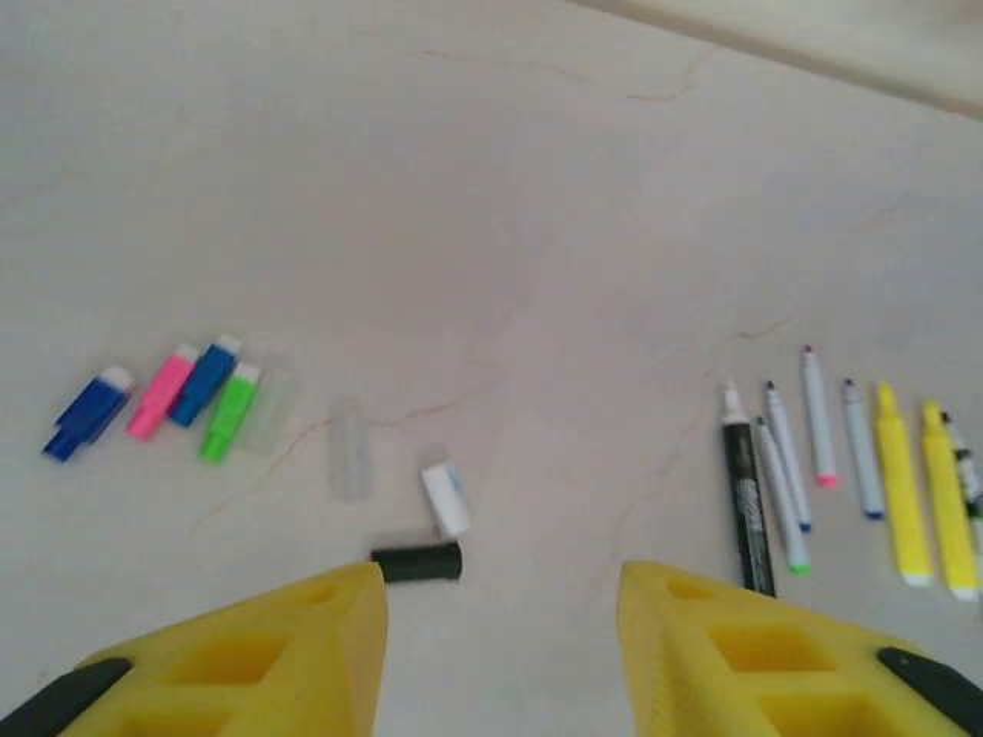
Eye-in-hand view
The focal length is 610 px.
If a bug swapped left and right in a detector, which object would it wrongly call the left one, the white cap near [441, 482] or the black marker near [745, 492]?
The black marker.
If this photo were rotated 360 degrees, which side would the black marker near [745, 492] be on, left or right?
Right.
